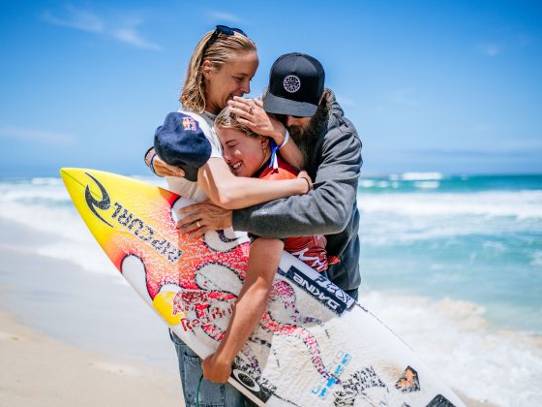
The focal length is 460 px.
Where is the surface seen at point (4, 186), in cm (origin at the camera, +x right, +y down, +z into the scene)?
(-1703, -108, 2927)

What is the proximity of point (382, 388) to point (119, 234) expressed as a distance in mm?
1411

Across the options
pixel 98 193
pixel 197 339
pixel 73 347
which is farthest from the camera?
pixel 73 347

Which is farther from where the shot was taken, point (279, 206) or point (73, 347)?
point (73, 347)

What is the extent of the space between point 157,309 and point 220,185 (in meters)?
0.76

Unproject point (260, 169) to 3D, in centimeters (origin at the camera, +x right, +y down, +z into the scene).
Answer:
(-4, -14, 186)

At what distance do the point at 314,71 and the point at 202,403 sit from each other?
4.56 feet

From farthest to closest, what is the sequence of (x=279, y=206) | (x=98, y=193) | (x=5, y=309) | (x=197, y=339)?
(x=5, y=309) → (x=98, y=193) → (x=197, y=339) → (x=279, y=206)

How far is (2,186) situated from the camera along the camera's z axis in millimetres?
29266

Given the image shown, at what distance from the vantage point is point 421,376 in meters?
2.07

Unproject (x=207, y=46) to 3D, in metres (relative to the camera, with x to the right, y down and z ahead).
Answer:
(-0.27, -0.66, 1.94)

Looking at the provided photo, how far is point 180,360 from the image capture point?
202cm

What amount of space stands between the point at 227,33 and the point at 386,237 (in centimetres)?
957

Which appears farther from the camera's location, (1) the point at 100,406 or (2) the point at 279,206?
(1) the point at 100,406

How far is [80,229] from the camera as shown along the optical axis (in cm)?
1089

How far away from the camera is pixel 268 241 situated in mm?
1659

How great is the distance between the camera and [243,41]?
193 centimetres

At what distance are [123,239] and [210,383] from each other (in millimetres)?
805

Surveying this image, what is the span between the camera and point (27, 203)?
1777cm

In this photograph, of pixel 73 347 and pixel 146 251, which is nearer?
pixel 146 251

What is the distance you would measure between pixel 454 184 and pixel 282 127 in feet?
116

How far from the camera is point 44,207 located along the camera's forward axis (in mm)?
16043

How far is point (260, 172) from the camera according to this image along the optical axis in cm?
186
